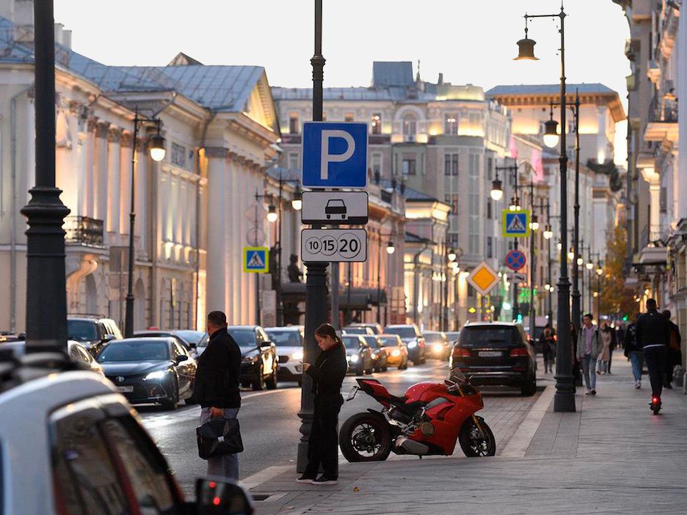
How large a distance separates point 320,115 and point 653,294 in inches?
2418

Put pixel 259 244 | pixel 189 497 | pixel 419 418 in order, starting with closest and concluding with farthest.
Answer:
pixel 189 497 → pixel 419 418 → pixel 259 244

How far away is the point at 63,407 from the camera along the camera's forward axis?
4.53 m

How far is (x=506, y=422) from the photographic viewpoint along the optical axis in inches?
1143

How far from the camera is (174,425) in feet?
90.2

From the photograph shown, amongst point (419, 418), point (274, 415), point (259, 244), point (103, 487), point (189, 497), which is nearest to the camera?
point (103, 487)

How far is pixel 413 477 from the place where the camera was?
17454 mm

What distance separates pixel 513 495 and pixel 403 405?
4.79 meters

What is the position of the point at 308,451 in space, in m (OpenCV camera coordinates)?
(-0.34, 1.89, 17.16)

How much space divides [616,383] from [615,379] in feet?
18.8

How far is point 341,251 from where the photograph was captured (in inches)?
691

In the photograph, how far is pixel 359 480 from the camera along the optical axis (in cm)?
1714

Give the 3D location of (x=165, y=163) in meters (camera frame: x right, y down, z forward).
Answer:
(-8.04, -4.25, 79.62)

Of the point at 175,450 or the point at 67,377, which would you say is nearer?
the point at 67,377

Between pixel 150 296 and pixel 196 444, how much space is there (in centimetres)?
5428

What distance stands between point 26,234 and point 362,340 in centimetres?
4545

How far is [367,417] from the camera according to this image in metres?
20.3

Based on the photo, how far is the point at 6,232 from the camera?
60.7m

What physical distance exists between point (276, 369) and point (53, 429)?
1521 inches

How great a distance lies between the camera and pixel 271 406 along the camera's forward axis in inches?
1335

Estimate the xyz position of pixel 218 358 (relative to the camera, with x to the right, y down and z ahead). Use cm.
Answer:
(-105, 85, 1479)

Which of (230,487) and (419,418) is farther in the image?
(419,418)
